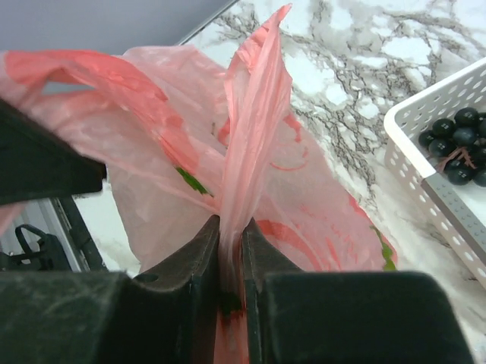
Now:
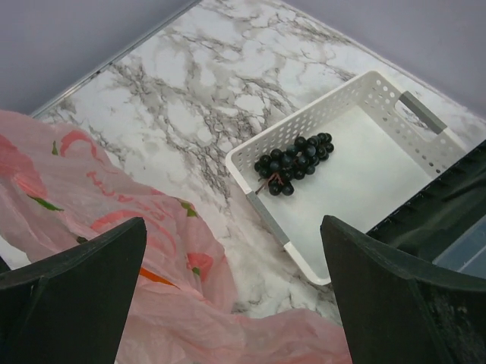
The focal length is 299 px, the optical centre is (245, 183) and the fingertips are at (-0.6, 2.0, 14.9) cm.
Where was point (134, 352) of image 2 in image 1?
out of view
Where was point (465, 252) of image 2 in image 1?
out of view
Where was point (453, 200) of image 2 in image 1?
out of view
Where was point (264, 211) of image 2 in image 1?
[463, 207]
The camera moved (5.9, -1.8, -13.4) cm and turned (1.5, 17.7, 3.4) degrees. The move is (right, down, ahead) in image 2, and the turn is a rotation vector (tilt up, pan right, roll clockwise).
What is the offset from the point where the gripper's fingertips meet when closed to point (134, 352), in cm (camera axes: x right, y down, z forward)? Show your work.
Match in image 1: out of view, so can't triangulate
Depth by eye ≈ 31.4 cm
Right of the camera ≈ -11.7 cm
Down from the camera ≈ 18.0 cm
Offset = (right, down, depth) − fingertips = (-11.7, 18.0, 31.4) − (-0.6, 2.0, 14.9) = (-11.1, 16.0, 16.5) cm
Between the fingers? no
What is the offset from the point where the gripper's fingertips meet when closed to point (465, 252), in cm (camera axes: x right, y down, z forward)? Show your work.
Match in image 1: out of view, so can't triangulate
Depth by eye ≈ 23.4 cm
Right of the camera ≈ 17.5 cm
Down from the camera ≈ 5.4 cm
Offset = (right, down, depth) − fingertips = (17.5, 5.4, 23.4) − (-0.6, 2.0, 14.9) = (18.1, 3.4, 8.5) cm
Between the fingers? no
